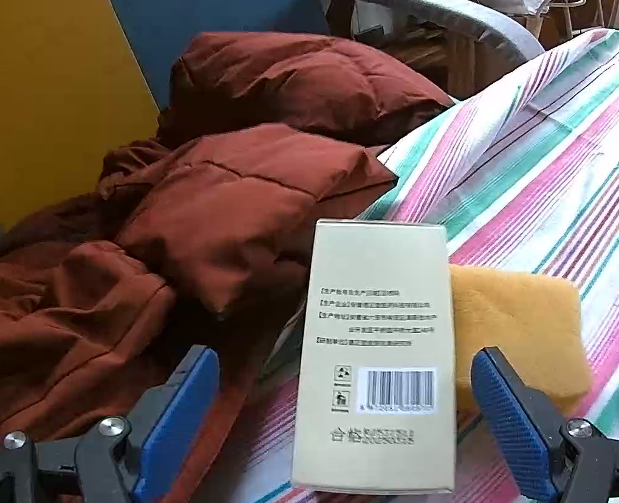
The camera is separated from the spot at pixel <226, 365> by 6.2 in.
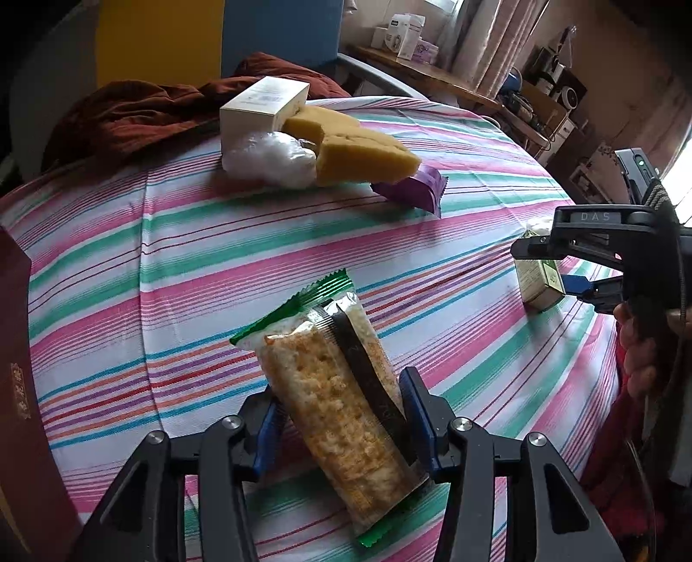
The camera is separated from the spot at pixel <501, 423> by 5.3 in.
